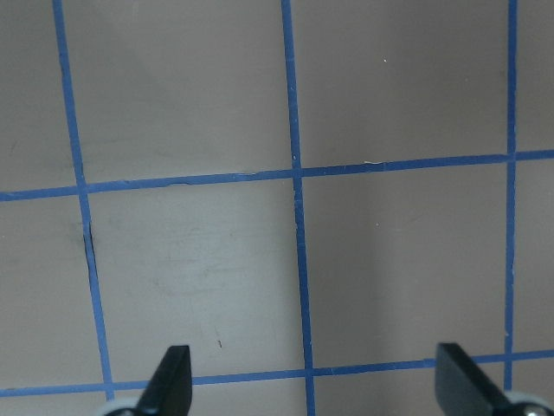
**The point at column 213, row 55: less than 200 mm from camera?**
no

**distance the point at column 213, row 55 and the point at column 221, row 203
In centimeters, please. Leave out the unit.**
16

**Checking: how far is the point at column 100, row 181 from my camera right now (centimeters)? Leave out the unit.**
45

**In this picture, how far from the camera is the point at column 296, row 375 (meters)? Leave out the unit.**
0.48

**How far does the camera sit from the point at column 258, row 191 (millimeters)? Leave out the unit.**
450

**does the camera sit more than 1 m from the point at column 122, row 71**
no

